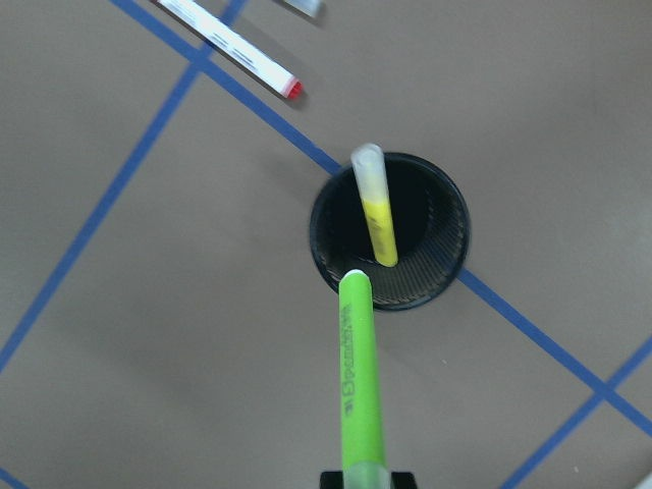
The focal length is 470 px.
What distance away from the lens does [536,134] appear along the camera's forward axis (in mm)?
336

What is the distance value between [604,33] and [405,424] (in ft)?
1.067

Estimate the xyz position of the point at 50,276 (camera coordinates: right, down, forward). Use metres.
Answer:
(-0.224, 0.027, 0.380)

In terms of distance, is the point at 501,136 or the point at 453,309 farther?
the point at 453,309

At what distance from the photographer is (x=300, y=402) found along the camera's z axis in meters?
0.388

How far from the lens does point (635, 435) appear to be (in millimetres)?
375

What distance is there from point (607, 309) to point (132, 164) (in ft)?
1.240

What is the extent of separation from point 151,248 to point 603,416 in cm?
38.3

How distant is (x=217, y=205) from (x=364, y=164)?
0.149m

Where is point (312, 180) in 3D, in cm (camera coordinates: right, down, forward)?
(-1.1, -4.6, 35.2)

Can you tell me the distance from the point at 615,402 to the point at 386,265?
22.0 cm

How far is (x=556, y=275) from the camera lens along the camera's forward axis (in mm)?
355

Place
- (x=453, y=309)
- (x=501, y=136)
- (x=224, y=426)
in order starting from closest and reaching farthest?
(x=501, y=136), (x=453, y=309), (x=224, y=426)

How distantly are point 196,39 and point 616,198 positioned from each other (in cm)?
32.6

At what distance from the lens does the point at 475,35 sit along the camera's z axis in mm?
325

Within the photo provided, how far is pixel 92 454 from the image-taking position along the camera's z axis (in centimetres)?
41.0

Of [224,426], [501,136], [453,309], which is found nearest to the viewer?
[501,136]

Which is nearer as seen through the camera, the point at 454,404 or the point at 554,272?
the point at 554,272

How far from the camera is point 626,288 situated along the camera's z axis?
1.160 feet

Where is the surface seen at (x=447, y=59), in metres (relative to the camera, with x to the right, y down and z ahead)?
(0.085, -0.129, 0.330)

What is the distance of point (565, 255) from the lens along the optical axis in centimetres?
35.1

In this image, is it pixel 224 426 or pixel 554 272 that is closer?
pixel 554 272

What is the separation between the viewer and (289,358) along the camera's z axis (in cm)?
38.1
